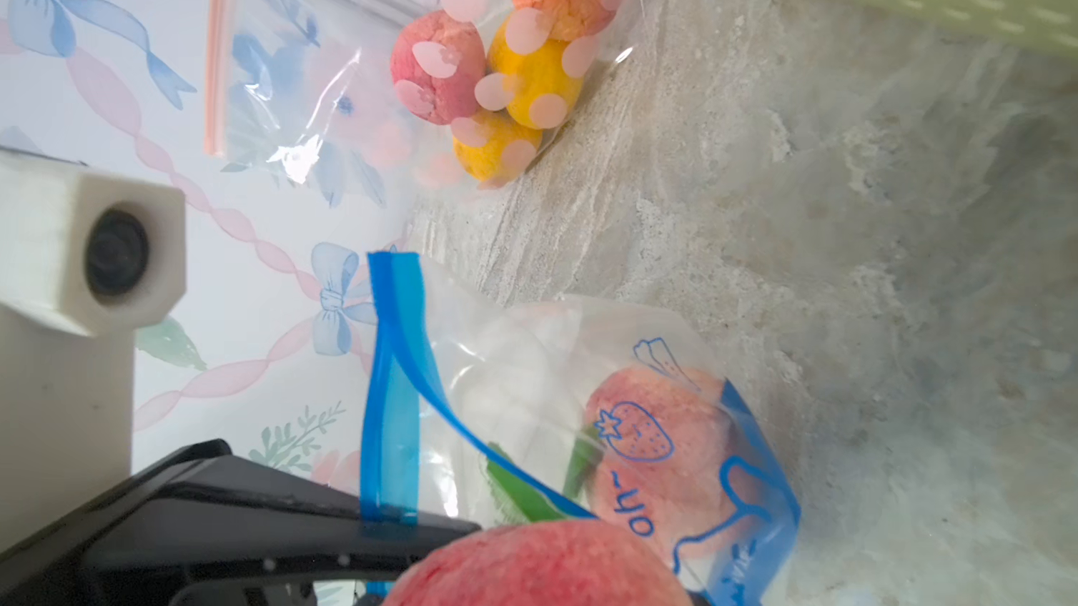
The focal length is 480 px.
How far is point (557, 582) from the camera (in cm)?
7.2
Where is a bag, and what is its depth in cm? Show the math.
Location: (407, 43)
Edge pixels: (207, 62), (617, 62)
Apparent size = 617 - 207 = 410 px
Physical size ≈ 24.8 cm
Distance from the camera = focal length * physical size / apparent size = 480 * 24.8 / 410 = 29.0 cm
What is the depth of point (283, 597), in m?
0.13
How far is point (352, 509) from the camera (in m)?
0.12
